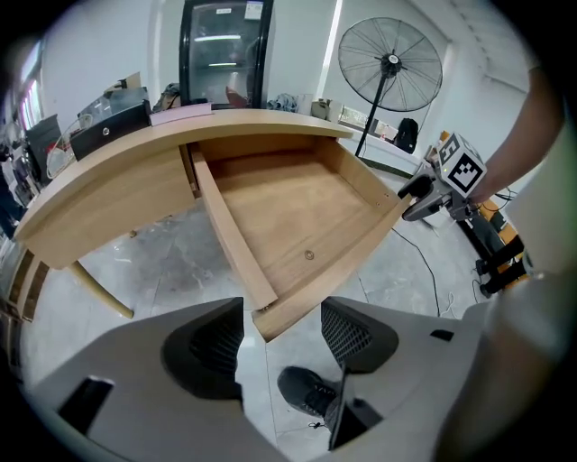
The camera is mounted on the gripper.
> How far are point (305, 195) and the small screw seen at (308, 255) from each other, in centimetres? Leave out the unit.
12.6
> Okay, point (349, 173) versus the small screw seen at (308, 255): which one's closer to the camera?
small screw seen at (308, 255)
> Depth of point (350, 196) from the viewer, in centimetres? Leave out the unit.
29.9
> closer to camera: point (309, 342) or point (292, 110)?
point (309, 342)
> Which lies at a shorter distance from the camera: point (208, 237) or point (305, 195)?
point (305, 195)
